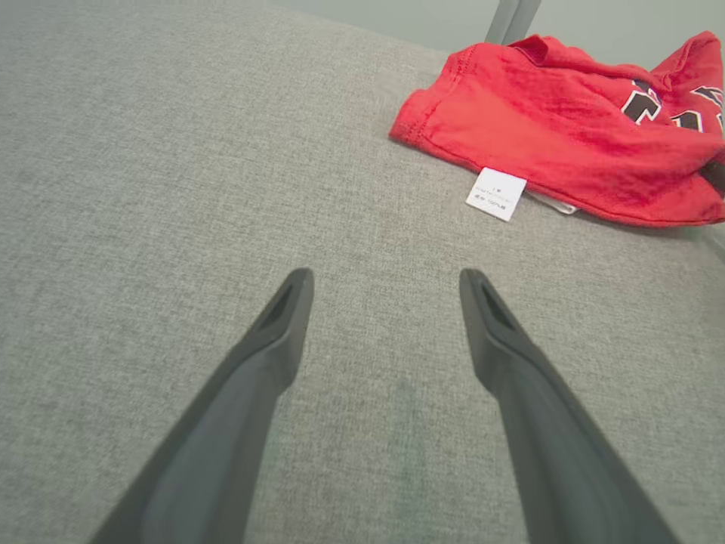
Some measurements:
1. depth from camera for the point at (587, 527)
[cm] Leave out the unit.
5.0
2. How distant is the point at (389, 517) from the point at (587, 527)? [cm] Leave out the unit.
8.5
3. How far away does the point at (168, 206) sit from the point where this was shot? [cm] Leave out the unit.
16.3
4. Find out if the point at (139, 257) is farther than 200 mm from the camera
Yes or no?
no
